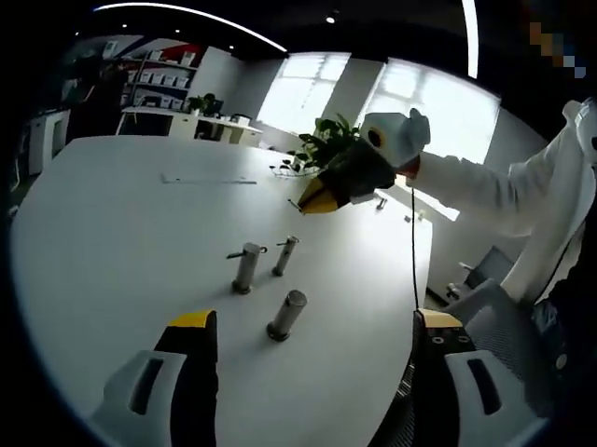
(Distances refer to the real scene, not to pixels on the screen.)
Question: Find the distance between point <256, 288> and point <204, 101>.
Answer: 3.324 metres

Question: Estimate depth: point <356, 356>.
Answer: 0.203 metres

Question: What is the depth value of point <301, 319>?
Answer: 0.228 metres

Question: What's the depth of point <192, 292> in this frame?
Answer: 0.189 metres

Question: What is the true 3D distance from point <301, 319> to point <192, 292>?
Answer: 0.137 metres

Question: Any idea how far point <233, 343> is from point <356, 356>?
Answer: 0.147 metres

